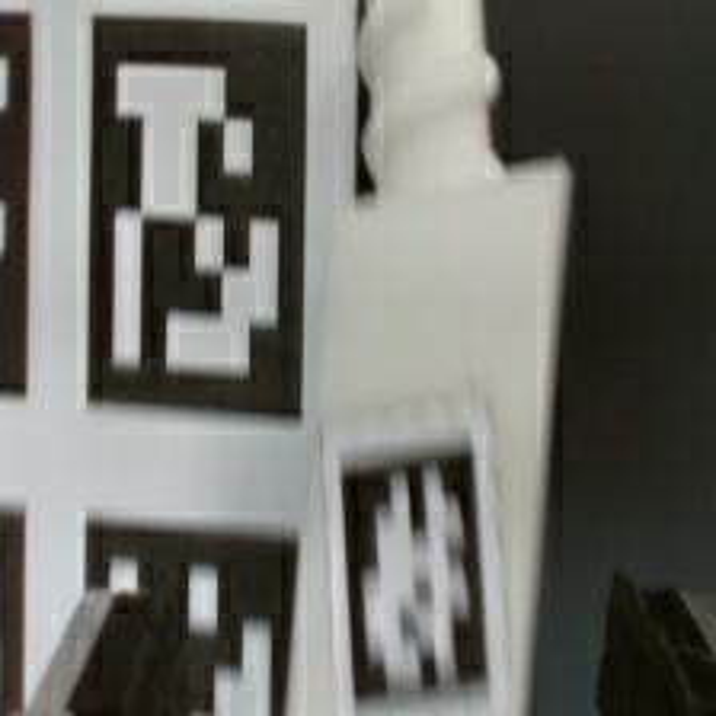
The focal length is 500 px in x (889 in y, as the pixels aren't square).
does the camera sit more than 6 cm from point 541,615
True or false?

true

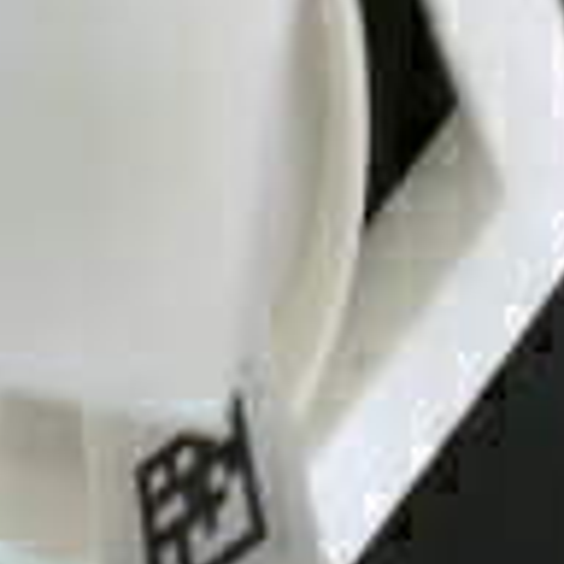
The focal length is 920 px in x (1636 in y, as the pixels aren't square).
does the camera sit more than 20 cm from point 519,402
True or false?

true

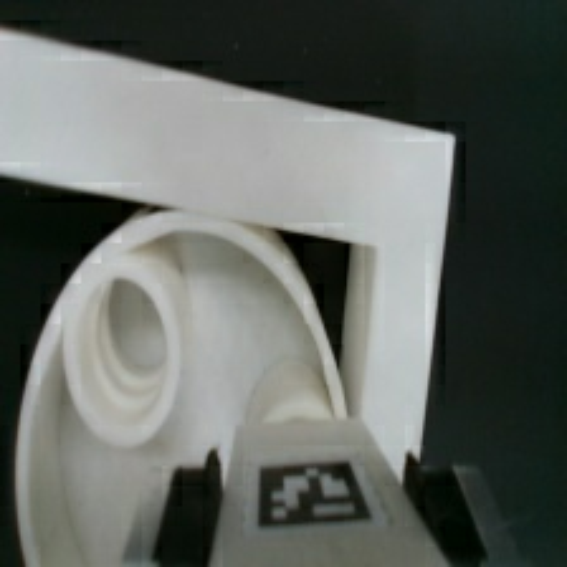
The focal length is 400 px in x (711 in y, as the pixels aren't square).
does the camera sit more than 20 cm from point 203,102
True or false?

false

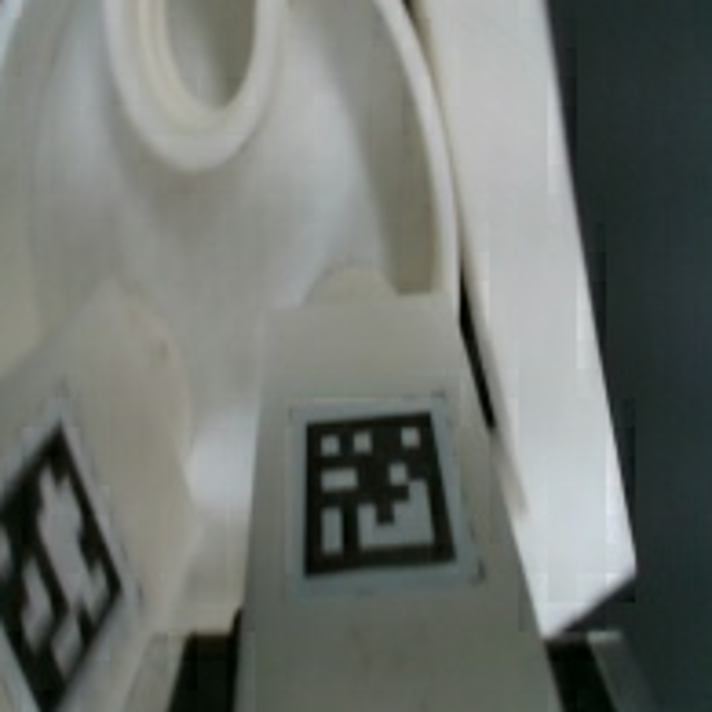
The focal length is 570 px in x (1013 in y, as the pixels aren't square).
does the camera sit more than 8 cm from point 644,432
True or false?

true

